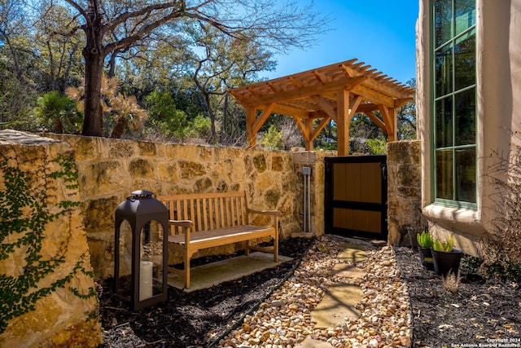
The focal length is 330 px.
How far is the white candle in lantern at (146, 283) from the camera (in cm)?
277.9
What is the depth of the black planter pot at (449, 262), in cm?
327.3
